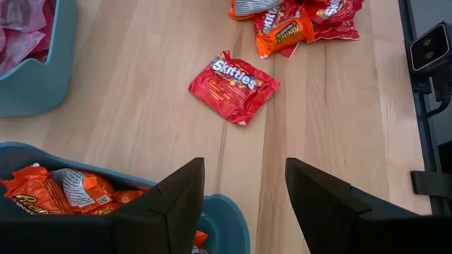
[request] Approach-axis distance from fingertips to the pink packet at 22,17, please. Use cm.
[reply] About 18.9cm
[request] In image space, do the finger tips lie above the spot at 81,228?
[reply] Yes
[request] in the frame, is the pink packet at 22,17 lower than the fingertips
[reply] No
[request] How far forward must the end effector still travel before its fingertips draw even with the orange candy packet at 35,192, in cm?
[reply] About 5.9cm
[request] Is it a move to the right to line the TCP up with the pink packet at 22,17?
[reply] No
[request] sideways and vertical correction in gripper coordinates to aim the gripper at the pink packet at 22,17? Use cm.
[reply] Left 24.4cm; up 8.6cm
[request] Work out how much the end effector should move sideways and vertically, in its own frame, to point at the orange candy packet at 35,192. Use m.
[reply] Left 0.167m; down 0.057m
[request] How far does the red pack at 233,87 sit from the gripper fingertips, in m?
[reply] About 0.170m
